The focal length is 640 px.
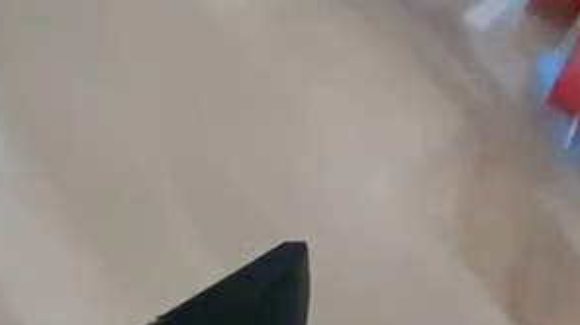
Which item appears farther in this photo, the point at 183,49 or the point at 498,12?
the point at 183,49

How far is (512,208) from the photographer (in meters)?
0.299

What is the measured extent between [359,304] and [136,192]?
4.96 inches

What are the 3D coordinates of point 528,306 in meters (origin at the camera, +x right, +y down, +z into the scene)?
(0.113, 0.069, 0.289)

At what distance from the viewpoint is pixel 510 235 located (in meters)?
0.297

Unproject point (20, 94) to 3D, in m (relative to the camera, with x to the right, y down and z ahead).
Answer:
(-0.137, -0.035, 0.362)

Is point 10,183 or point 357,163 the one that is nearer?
point 357,163

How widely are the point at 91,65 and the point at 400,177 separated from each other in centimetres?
17.4

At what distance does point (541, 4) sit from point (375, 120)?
103 mm

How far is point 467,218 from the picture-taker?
303 millimetres

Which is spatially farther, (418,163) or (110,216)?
(110,216)

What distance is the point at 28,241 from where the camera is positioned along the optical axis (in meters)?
0.346

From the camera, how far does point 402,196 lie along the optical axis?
1.022ft

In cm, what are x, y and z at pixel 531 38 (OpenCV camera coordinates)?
(12.5, -6.5, 31.3)

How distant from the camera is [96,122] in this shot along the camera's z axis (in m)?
0.351

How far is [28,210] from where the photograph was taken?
0.349 meters

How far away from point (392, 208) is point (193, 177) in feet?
0.335

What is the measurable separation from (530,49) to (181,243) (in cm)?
20.2

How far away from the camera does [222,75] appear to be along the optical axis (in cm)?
34.3

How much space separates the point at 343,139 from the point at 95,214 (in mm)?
130

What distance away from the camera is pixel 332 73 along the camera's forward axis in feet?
1.086
